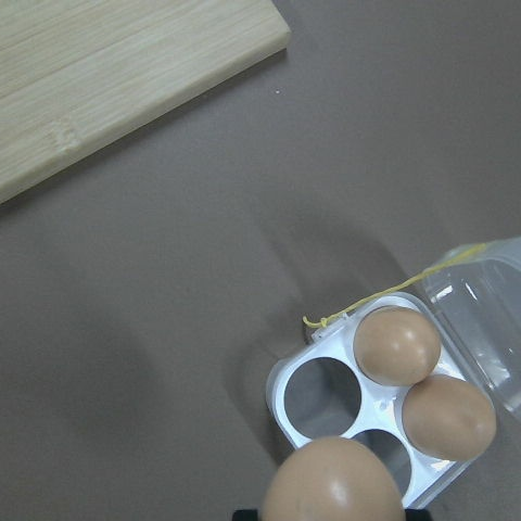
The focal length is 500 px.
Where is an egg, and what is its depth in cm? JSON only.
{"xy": [332, 480], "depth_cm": 14.3}
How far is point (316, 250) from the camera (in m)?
0.305
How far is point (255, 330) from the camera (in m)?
0.291
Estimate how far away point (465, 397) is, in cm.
25.8
